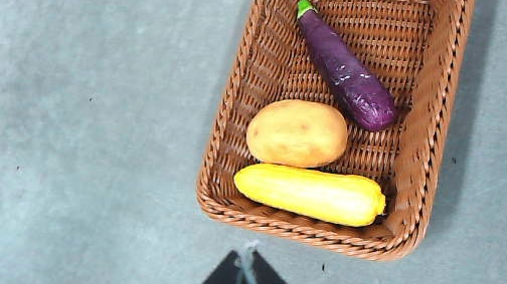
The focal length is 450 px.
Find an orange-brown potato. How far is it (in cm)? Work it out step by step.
Pixel: (298, 132)
Edge pixels: (247, 126), (347, 140)
Size in pixels = √((347 - 247)² + (140 - 126)²) = 101 px
Physical size ≈ 8.9 cm
Depth = focal length × physical size / size in pixels = 450 × 8.9 / 101 = 39.7 cm
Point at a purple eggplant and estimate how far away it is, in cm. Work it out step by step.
Pixel: (347, 72)
Edge pixels: (325, 80), (353, 54)
Size in pixels = √((353 - 325)² + (80 - 54)²) = 38 px
Physical size ≈ 3.3 cm
Depth = focal length × physical size / size in pixels = 450 × 3.3 / 38 = 39.1 cm
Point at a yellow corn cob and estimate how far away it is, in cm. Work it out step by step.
Pixel: (311, 195)
Edge pixels: (235, 185), (385, 205)
Size in pixels = √((385 - 235)² + (205 - 185)²) = 151 px
Physical size ≈ 13.0 cm
Depth = focal length × physical size / size in pixels = 450 × 13.0 / 151 = 38.7 cm
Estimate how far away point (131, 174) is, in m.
0.50
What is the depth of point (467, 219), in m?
0.39
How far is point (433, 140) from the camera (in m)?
0.35
